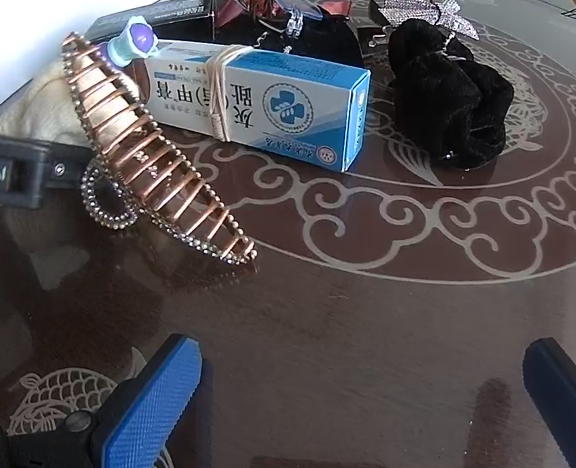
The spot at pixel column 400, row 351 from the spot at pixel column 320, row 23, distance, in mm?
163mm.
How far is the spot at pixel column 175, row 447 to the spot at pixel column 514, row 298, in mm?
123mm.
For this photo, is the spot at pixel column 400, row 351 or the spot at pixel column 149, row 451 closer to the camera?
The spot at pixel column 149, row 451.
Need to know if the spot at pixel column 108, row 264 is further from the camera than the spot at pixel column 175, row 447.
Yes.
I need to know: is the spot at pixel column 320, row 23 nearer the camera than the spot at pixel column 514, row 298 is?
No.
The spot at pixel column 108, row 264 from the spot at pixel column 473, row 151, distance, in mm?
156mm.
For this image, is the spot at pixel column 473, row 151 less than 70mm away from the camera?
No.
